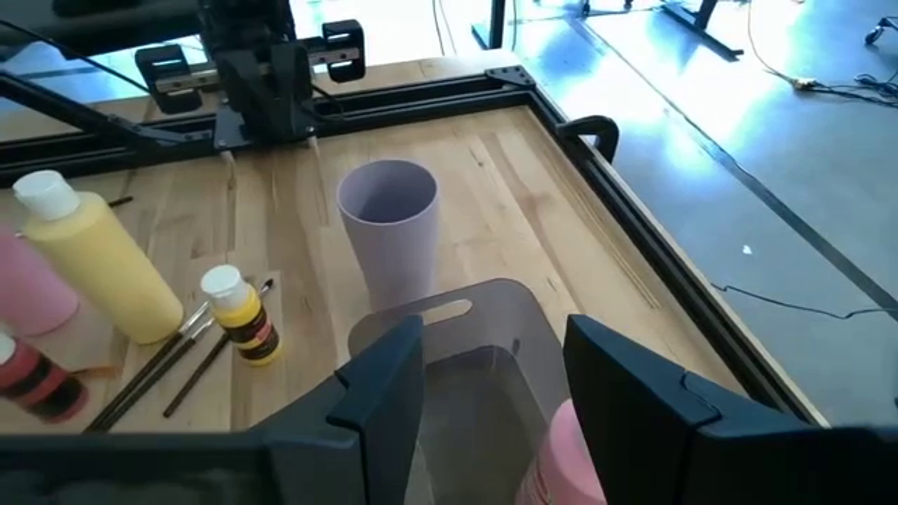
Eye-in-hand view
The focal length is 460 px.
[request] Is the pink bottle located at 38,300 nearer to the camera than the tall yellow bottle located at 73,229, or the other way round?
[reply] the tall yellow bottle
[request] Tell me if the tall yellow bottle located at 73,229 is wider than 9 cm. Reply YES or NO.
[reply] NO
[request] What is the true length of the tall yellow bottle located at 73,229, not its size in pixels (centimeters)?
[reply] about 16.3 cm
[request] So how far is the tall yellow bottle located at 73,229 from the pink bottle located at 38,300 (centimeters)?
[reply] about 14.1 cm
